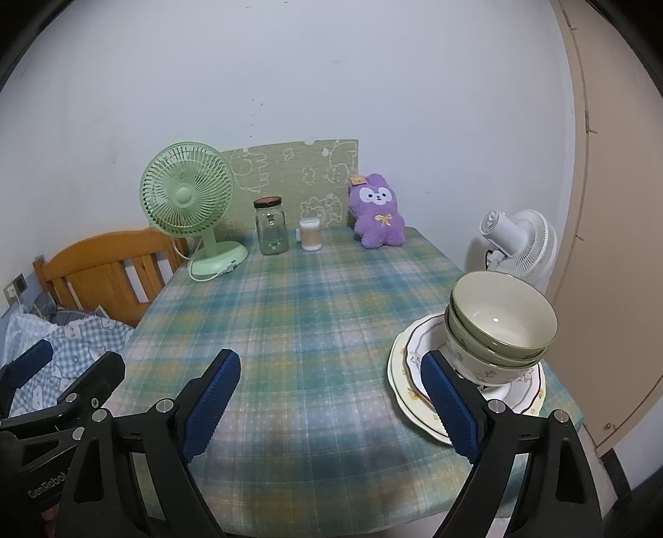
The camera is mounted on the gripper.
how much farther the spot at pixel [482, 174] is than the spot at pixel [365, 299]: 268 mm
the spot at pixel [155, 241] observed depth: 682 mm
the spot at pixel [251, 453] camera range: 225 mm
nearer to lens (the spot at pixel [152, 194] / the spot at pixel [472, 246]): the spot at pixel [152, 194]
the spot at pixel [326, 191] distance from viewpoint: 723 mm
